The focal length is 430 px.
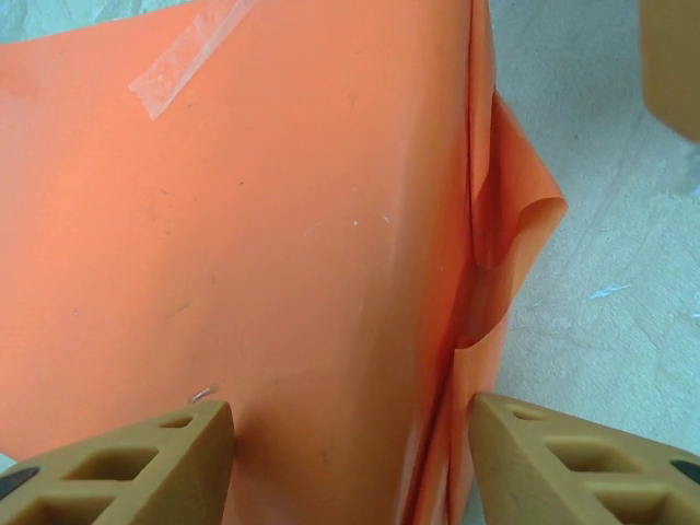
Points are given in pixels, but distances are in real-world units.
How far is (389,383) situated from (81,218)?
0.12 m

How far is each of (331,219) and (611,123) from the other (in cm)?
10.4

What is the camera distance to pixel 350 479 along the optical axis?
0.276 ft

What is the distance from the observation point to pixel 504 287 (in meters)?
0.10

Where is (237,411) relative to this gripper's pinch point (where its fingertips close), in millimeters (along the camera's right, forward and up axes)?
(-25, 2, 0)

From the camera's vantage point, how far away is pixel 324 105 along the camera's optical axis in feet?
0.38

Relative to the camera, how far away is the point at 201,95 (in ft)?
0.45

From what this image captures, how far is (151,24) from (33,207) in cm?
7.9

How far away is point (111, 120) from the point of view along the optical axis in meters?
0.15

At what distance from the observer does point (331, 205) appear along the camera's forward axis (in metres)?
0.10

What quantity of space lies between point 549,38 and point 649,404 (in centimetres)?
12.6

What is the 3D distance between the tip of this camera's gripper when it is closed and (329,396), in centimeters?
0.8

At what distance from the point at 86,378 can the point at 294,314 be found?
6.9cm

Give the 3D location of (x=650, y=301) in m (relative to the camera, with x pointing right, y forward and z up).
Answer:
(0.091, 0.125, -0.012)

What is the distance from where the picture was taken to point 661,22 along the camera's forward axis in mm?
73

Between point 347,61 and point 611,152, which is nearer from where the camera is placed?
point 347,61

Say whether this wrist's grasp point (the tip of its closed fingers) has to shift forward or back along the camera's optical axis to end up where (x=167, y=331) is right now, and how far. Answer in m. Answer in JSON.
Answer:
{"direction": "forward", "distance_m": 0.019}

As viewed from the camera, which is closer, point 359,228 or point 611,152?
point 359,228

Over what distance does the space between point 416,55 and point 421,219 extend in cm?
4.4

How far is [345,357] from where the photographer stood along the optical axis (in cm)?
9.1

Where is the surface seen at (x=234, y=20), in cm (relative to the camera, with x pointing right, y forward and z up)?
(-3.6, 13.7, 7.8)

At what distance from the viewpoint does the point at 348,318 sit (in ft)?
0.30

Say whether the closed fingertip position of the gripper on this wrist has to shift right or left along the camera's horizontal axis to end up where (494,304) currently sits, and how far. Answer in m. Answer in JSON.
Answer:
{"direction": "right", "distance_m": 0.036}

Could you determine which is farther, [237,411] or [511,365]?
[511,365]

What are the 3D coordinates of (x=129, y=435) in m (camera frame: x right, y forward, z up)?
(-0.038, 0.074, -0.031)
